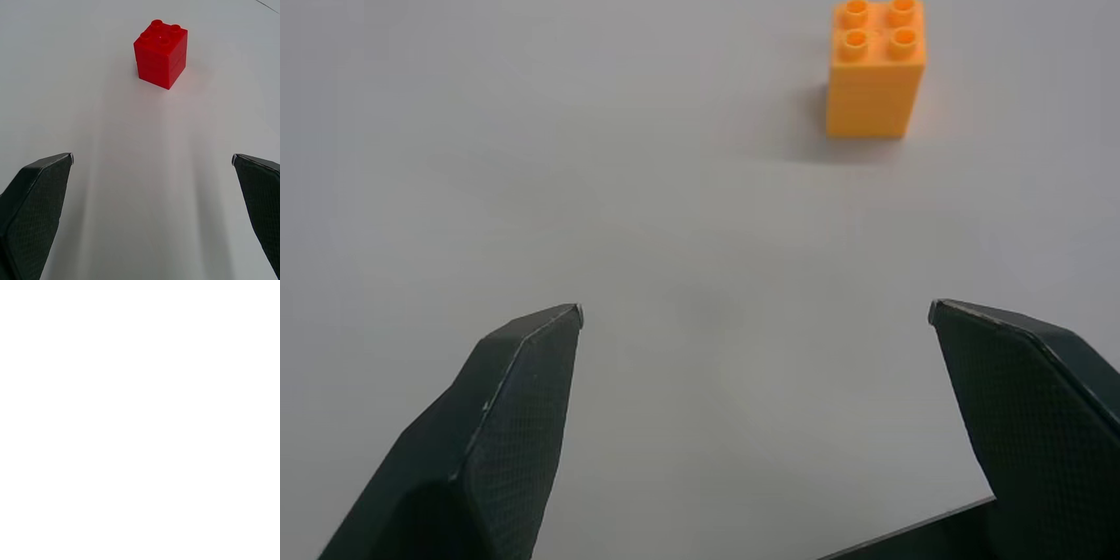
[request] Would you say pixel x=171, y=129 is behind pixel x=36, y=174, depth-wise, from the camera's view? True or false?
[reply] True
[request] What is the distance between the camera and the red cube at x=161, y=52?
[reply] It's roughly 0.168 m from the lens.
[request] Say the depth of pixel x=198, y=220.
[reply] 0.143 m from the camera.
[request] What's the range from the camera to pixel x=167, y=243?
[reply] Around 0.139 m.
[request] which one is more distant pixel x=113, y=128 or pixel x=171, y=259
[reply] Pixel x=113, y=128 lies farther out.
